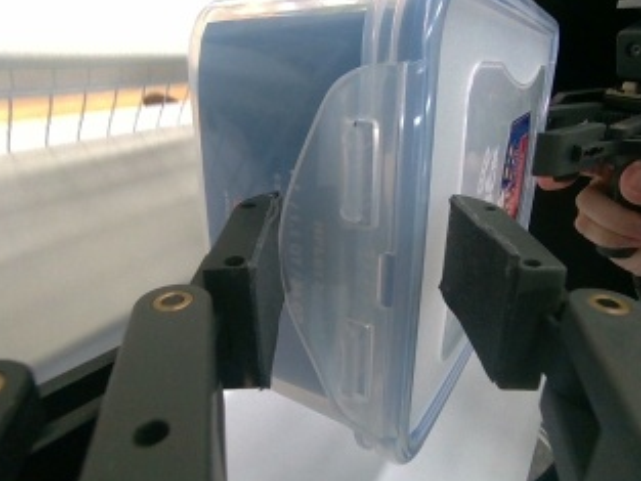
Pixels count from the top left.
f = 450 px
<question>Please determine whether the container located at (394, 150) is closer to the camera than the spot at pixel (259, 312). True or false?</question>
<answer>False.</answer>
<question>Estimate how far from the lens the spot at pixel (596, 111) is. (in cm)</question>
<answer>27.3 cm.</answer>
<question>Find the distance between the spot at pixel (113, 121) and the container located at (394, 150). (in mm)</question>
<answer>355 mm.</answer>
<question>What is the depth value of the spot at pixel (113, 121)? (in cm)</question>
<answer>39.2 cm.</answer>
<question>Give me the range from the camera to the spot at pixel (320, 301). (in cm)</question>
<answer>14.6 cm.</answer>
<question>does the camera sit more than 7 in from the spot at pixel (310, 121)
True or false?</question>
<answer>False.</answer>
